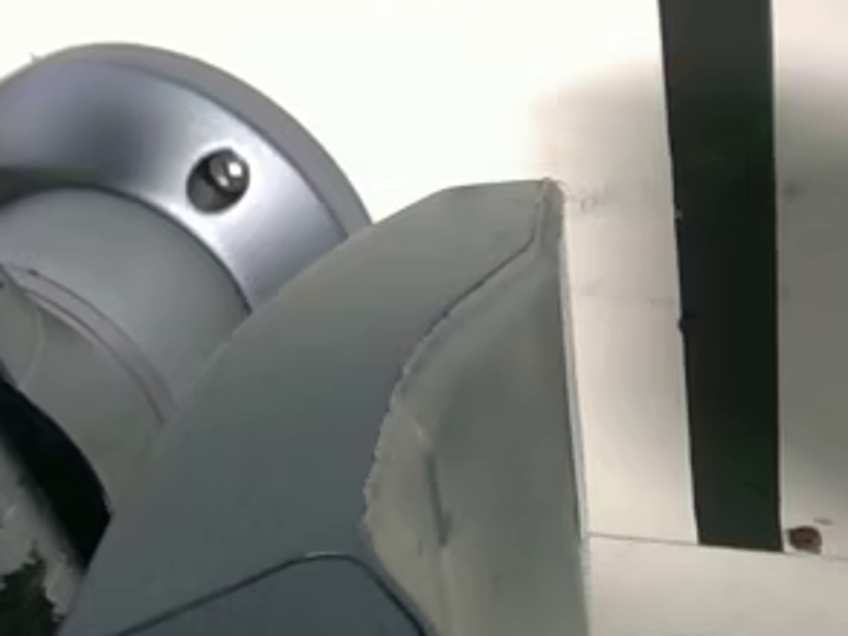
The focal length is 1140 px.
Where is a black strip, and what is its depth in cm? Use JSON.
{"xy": [721, 213], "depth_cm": 22.3}
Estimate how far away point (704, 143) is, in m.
0.216
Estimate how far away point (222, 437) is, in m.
0.085
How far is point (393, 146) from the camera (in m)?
0.233
